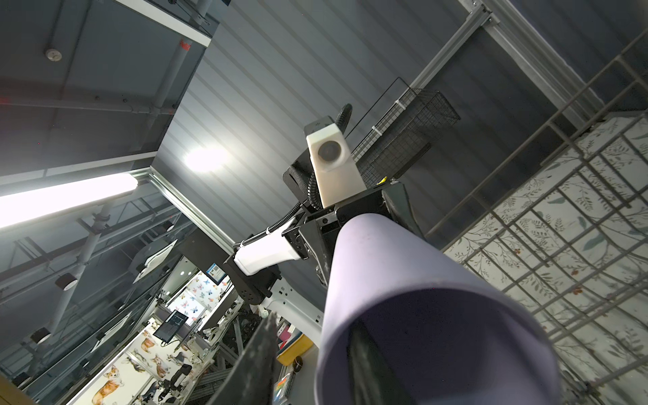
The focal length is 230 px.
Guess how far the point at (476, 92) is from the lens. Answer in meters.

0.622 meters.

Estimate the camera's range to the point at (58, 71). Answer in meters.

2.007 meters.

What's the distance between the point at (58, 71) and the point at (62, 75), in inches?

1.7 inches.

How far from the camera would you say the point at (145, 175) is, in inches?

32.6 inches.

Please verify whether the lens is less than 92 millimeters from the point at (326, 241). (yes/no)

No.

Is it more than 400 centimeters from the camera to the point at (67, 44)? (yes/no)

No.

